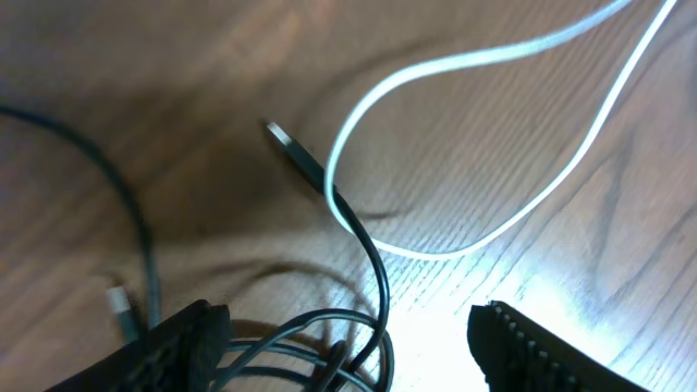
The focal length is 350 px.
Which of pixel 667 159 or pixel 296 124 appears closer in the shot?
pixel 296 124

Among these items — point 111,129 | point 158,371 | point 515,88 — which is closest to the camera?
point 158,371

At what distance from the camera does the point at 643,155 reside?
0.209 meters

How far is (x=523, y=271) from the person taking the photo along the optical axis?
200 mm

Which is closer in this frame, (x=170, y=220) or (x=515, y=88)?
(x=170, y=220)

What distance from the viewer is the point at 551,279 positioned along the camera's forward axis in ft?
0.665

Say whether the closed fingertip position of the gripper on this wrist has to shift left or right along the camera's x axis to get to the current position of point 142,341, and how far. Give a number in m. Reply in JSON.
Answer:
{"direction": "left", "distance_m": 0.040}

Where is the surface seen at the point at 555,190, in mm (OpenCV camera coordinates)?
(118, -4, 202)

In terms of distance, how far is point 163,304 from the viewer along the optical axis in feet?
0.576

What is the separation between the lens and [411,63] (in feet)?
0.623

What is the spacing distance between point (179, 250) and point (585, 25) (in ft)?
0.842

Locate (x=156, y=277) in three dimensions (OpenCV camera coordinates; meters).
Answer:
(-0.097, 0.040, 0.175)

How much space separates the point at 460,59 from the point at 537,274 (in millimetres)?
129

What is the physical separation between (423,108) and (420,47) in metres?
0.033

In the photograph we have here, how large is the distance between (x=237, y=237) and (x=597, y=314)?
0.210 metres

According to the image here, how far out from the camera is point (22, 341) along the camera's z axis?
0.168 meters

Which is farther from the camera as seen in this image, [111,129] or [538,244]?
[538,244]

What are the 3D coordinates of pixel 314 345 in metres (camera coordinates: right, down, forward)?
(-0.019, 0.078, 0.186)

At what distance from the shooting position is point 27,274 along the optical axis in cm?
16.7

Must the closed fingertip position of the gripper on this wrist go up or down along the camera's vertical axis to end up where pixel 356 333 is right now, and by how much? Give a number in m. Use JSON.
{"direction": "down", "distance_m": 0.039}

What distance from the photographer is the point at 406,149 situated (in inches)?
7.50

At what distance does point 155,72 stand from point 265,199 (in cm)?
8.3

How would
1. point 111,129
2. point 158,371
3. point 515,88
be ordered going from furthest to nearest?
point 515,88
point 111,129
point 158,371

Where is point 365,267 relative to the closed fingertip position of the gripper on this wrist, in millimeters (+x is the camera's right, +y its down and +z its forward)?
(9, 4, 93)

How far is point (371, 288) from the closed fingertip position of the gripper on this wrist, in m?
0.096

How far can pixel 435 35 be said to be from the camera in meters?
0.191

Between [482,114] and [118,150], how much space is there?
19.0 cm
